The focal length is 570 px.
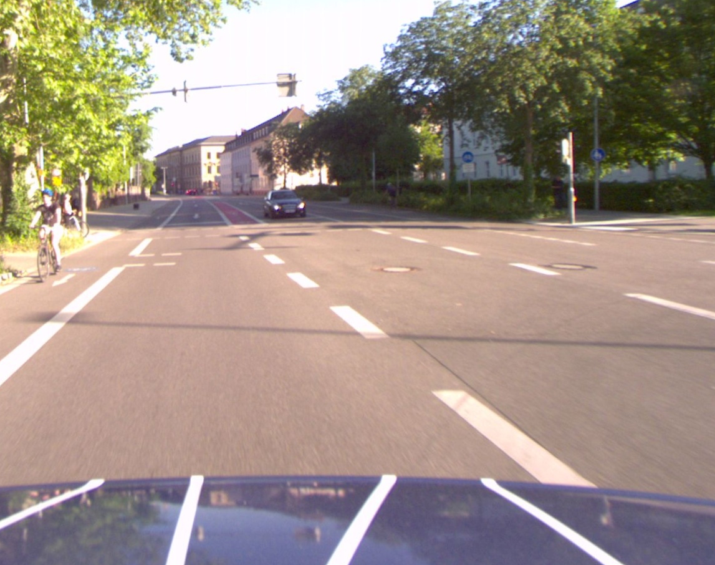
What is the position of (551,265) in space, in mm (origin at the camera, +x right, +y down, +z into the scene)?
(3499, -409, 12571)

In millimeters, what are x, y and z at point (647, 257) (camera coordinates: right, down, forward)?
(5806, -655, 14358)

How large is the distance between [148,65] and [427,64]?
45.3ft

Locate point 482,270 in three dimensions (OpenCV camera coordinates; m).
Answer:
(2.10, -0.28, 11.67)

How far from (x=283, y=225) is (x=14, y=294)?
631 inches

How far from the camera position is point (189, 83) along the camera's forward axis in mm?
19917

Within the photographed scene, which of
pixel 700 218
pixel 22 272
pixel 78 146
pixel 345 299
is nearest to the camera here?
pixel 345 299

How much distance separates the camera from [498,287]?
10000 mm

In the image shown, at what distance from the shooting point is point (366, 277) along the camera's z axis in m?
10.9

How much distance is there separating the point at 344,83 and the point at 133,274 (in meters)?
39.9

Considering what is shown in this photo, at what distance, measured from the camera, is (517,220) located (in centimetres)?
2544

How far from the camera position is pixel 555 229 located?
23429 mm

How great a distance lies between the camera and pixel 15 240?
48.6 feet

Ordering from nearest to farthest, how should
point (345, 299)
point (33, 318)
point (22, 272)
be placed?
1. point (33, 318)
2. point (345, 299)
3. point (22, 272)

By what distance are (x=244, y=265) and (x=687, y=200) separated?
21.6m

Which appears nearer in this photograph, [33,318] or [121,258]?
[33,318]

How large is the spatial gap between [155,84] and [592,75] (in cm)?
1732

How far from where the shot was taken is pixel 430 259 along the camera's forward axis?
1310cm

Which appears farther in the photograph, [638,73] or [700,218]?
[638,73]

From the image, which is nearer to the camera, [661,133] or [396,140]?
[661,133]

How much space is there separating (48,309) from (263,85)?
14759mm

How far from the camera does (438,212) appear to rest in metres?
32.5

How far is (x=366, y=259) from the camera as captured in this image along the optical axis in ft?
44.1
